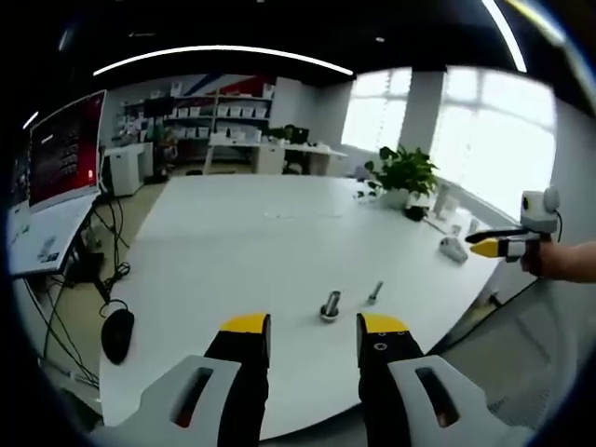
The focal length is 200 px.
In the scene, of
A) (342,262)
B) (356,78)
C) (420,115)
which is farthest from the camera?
(356,78)

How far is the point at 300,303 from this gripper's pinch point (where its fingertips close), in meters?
0.27

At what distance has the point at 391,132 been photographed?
3.10 meters

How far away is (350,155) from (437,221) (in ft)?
11.23

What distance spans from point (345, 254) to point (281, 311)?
0.881 feet

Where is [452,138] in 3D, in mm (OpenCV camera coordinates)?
(1942, -1229, 2002)

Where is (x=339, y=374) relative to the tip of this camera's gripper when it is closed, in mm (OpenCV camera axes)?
(47, 179, 120)

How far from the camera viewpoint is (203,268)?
0.40 meters

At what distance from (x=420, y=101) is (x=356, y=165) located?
196.8 cm

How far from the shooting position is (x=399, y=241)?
686mm

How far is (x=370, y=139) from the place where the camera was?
3.57 meters

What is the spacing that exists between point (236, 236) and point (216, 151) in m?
4.99

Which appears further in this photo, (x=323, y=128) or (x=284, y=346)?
(x=323, y=128)

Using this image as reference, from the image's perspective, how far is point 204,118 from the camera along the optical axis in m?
4.05

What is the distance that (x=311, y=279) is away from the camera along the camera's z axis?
0.44m

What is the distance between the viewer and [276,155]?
9.632 feet

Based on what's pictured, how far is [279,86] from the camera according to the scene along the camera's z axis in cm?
445.8

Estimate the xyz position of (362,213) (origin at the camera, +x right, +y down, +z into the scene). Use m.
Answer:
(0.231, -0.062, 0.860)

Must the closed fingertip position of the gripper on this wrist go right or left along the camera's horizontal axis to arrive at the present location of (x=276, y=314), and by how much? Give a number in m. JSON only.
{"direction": "left", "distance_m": 0.061}

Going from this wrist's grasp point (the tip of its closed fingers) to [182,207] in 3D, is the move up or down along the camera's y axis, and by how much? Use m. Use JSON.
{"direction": "up", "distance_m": 0.127}

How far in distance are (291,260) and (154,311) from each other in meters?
0.34

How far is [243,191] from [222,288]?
59.3cm

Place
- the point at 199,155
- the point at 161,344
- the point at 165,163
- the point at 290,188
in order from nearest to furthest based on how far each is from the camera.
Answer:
the point at 161,344, the point at 290,188, the point at 165,163, the point at 199,155

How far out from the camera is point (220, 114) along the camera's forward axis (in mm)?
4148

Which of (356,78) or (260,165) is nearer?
(260,165)

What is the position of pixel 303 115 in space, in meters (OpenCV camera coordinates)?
(-0.222, -3.249, 5.056)

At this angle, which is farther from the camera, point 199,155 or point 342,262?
point 199,155
